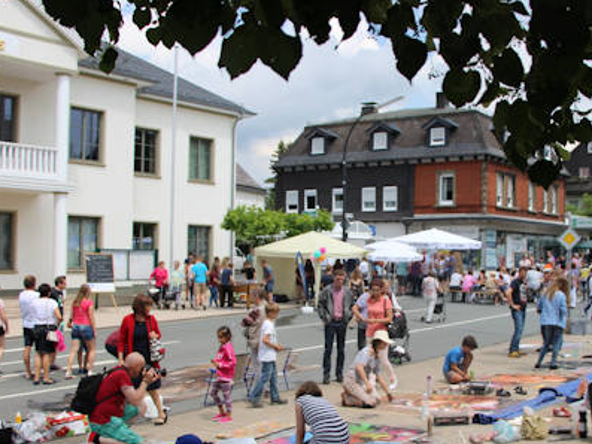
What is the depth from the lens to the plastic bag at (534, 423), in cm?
839.1
